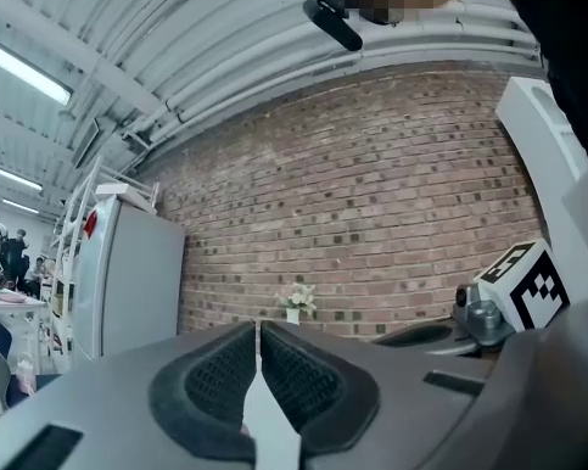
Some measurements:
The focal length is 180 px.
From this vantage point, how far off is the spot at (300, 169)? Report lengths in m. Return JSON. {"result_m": 1.09}
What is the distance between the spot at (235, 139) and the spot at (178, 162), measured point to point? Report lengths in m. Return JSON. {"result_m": 0.73}
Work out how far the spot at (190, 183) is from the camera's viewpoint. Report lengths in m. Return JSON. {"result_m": 1.39}
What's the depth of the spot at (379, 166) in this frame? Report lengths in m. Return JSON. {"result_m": 0.94}
